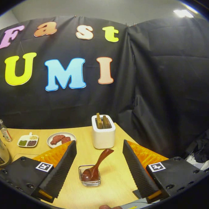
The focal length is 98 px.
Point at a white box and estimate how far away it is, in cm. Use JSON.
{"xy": [103, 135], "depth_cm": 48.7}
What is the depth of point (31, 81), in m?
0.673
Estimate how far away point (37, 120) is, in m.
0.749
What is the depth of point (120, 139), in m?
0.602
